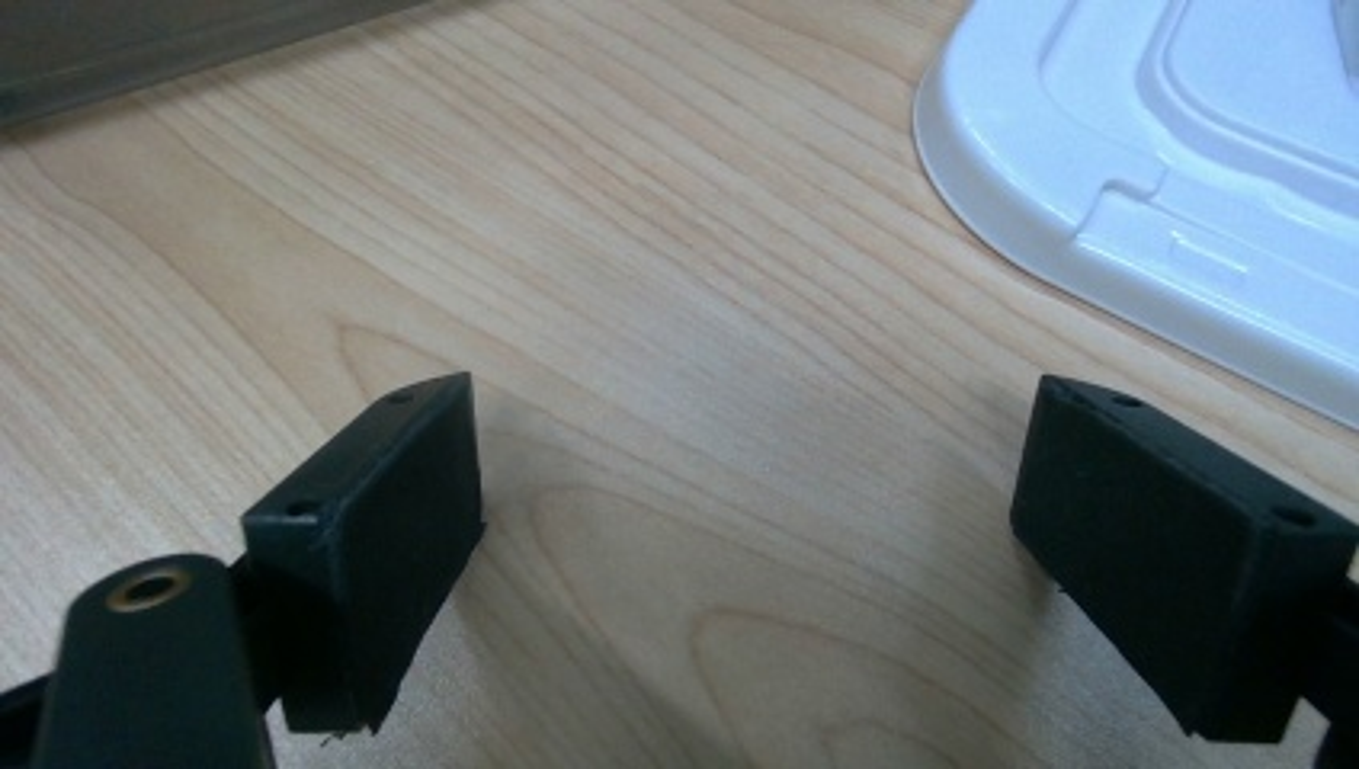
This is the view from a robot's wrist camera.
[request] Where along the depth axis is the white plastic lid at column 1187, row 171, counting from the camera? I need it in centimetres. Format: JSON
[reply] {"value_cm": 12.3}
